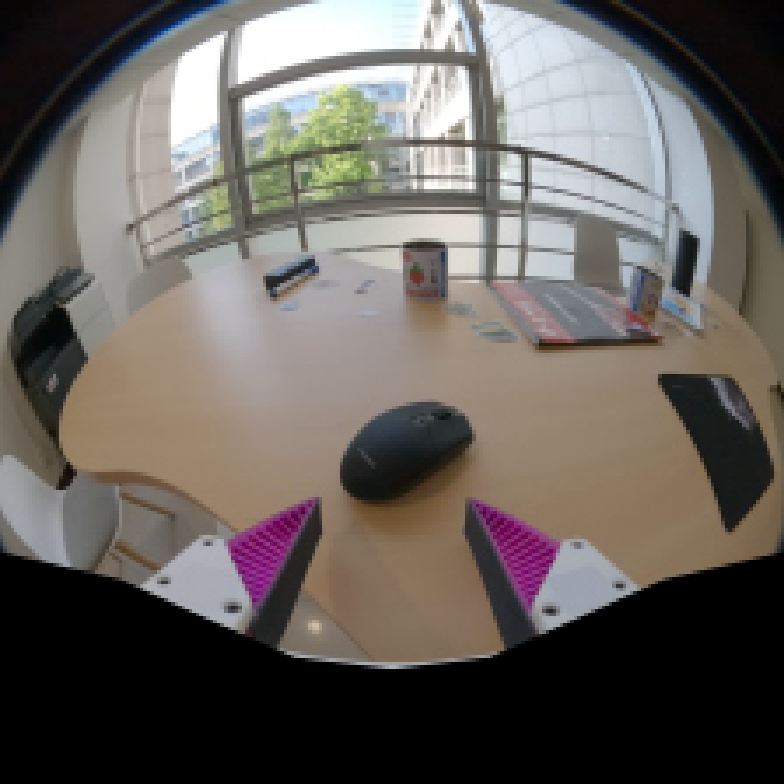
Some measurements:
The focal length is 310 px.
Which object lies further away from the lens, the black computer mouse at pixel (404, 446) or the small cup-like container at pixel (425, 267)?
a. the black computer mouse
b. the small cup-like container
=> b
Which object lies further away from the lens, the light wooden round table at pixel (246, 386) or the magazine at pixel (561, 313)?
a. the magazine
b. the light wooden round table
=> a
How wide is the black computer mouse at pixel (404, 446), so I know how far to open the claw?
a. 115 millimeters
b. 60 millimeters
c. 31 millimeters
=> b
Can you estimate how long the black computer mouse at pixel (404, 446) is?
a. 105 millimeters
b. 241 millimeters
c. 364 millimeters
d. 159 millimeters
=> a
